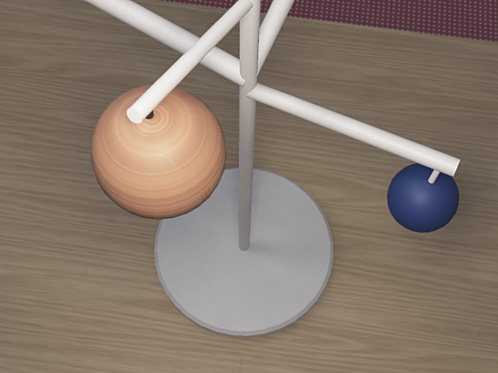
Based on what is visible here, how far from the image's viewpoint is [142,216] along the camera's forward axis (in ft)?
0.949

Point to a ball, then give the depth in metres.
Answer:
(422, 199), 0.379 metres

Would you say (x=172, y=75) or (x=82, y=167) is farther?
(x=82, y=167)

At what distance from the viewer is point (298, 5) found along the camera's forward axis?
181.0 centimetres

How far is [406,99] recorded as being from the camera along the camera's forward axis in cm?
69.9

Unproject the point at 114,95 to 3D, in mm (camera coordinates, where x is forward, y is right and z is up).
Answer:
(696, -133, 91)

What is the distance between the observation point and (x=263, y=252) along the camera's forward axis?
61.2 cm

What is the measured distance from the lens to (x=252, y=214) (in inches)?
24.68

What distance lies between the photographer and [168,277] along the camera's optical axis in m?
0.600

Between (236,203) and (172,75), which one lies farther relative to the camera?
(236,203)

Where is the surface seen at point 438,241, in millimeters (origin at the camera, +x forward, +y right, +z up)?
(634, 171, -50)

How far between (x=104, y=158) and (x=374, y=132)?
0.154 m

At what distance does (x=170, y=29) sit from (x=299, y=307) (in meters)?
0.296

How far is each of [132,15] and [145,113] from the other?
139 mm

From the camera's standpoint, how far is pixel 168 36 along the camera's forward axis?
14.87 inches

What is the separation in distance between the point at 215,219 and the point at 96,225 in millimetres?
109

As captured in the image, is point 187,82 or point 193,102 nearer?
point 193,102

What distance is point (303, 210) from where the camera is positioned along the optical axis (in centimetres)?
63.0
